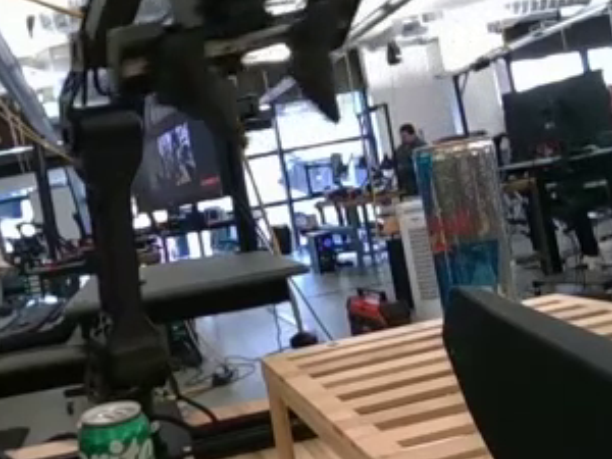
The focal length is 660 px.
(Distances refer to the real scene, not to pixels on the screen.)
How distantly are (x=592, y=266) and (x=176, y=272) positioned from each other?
4455 millimetres

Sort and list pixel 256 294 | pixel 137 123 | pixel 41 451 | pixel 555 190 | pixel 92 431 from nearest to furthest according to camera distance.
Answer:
pixel 92 431
pixel 137 123
pixel 41 451
pixel 256 294
pixel 555 190

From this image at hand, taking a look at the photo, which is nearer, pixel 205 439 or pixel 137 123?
pixel 137 123

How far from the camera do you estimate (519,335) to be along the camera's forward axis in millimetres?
96

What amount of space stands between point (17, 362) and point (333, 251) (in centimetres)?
431.1

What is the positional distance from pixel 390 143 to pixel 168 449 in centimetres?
502.2

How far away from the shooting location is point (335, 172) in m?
5.386

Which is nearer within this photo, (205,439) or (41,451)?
(205,439)

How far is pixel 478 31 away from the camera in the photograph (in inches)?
228.91

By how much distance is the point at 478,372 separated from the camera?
0.345 ft

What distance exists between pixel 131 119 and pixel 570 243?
512.1cm

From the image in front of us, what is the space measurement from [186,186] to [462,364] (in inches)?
49.43

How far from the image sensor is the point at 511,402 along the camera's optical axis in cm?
9.8

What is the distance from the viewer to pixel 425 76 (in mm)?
5755

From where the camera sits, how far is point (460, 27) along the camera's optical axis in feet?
18.978

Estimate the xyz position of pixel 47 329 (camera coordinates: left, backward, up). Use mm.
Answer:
(503, -1238, -198)

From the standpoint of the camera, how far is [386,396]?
0.395m

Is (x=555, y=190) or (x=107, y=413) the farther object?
(x=555, y=190)

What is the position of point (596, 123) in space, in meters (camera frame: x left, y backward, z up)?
(-1.756, -4.527, 0.665)

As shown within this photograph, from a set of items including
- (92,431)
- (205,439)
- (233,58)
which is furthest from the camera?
(205,439)

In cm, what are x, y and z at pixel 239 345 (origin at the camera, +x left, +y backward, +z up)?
(35.6, -350.1, -60.7)

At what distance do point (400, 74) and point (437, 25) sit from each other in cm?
52.3

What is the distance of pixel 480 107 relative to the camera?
229.29 inches
